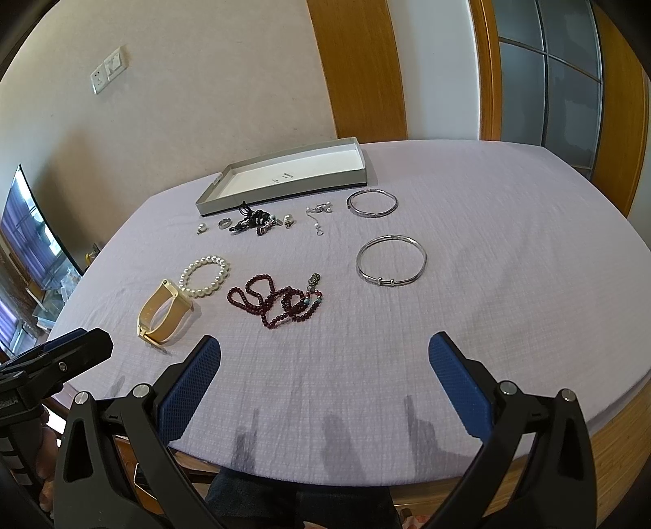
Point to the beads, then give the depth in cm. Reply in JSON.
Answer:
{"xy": [277, 299], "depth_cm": 24.8}

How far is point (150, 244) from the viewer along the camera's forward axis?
0.403 m

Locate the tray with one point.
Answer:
[293,175]

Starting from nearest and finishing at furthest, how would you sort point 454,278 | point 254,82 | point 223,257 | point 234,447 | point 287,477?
point 287,477 → point 234,447 → point 454,278 → point 223,257 → point 254,82

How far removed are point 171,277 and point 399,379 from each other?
0.315 m

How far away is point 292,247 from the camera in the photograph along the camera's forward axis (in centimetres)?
30.3

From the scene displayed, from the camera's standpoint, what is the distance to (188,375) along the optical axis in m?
0.077

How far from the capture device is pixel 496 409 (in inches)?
2.16

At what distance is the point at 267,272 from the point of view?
279mm

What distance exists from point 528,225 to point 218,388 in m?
0.404

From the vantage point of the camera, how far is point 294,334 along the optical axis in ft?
0.708

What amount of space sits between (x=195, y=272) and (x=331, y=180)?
0.237 m

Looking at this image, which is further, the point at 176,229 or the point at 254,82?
the point at 254,82

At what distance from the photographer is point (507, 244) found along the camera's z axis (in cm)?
23.6

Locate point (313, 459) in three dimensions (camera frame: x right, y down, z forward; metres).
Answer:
(-0.007, 0.135, 0.136)

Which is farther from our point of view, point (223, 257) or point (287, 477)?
point (223, 257)

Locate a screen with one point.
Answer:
(29, 236)

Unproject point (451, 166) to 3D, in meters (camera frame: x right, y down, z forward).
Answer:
(0.232, -0.179, 0.387)

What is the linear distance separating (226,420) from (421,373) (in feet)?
0.524

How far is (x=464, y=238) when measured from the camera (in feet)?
0.844
